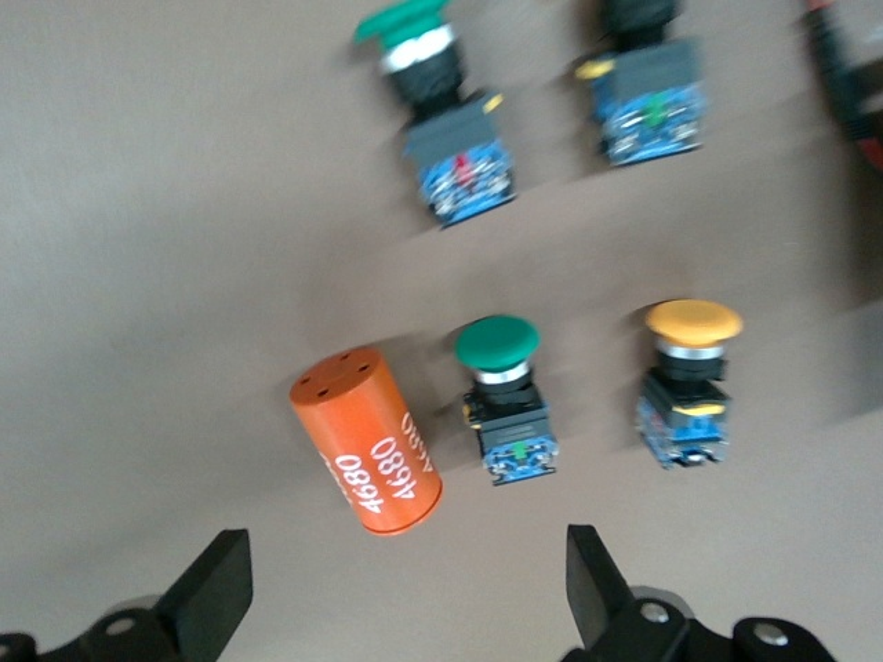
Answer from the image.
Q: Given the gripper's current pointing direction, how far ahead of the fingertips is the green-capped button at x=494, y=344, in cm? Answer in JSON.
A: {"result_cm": 7.9}
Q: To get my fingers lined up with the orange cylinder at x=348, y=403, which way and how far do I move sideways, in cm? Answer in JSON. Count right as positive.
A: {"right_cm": -3.0}
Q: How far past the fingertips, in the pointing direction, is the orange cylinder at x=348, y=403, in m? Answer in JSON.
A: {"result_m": 0.062}
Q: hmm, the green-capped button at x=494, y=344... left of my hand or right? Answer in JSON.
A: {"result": "right"}
